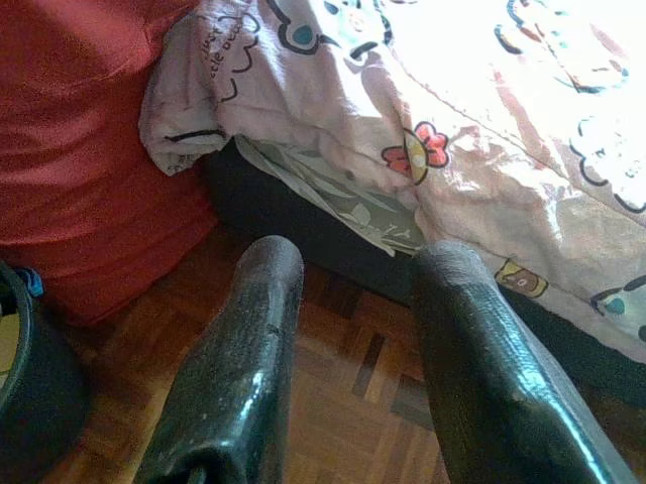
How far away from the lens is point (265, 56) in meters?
0.51

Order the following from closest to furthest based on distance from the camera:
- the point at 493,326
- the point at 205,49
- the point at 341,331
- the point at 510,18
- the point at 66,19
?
the point at 493,326, the point at 66,19, the point at 205,49, the point at 510,18, the point at 341,331

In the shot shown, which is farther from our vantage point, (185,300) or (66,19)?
(185,300)

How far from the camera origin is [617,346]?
0.56 meters

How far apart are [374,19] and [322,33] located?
0.10 meters

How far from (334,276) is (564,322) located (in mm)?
425

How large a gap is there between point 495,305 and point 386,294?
2.463 ft

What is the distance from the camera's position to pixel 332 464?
0.67 metres

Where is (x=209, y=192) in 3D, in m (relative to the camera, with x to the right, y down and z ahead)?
(-0.216, -0.095, 0.773)

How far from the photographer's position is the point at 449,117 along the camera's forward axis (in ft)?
1.58

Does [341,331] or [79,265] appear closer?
[79,265]

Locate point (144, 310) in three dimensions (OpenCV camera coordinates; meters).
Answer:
(-0.344, 0.131, 0.783)

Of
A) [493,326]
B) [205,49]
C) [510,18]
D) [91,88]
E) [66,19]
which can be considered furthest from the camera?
[510,18]

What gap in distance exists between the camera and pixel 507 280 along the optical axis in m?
0.54

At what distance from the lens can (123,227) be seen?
64.0cm

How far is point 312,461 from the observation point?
66.5 cm

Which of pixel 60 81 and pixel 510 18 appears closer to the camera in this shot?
pixel 60 81

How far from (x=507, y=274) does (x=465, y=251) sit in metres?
0.49

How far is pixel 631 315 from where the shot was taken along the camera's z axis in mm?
501

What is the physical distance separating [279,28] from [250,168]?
0.707ft

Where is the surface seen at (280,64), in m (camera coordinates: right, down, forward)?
(-0.054, -0.222, 0.506)

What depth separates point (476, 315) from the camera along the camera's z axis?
6.7cm

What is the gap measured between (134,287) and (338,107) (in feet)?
1.70
